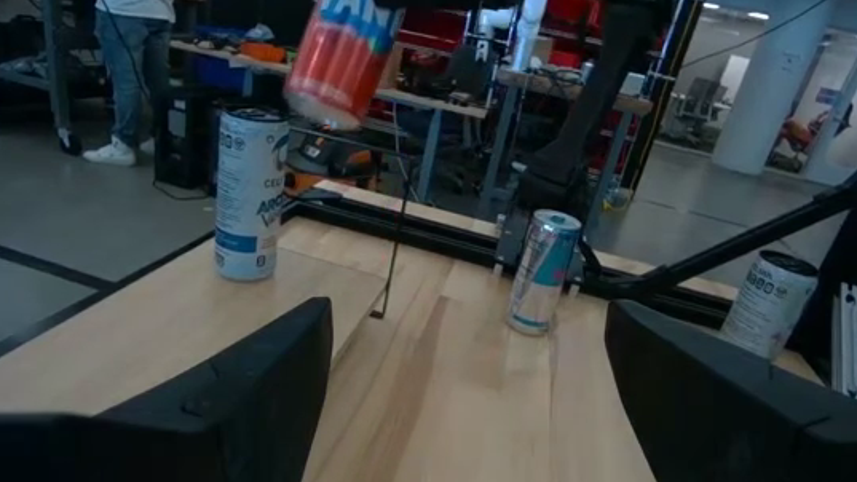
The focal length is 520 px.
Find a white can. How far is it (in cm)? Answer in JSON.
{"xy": [249, 193], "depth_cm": 45.6}
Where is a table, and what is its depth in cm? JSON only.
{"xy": [217, 315], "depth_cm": 42.9}
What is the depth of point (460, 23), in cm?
334.4
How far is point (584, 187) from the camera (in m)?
0.687
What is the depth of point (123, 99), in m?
2.844
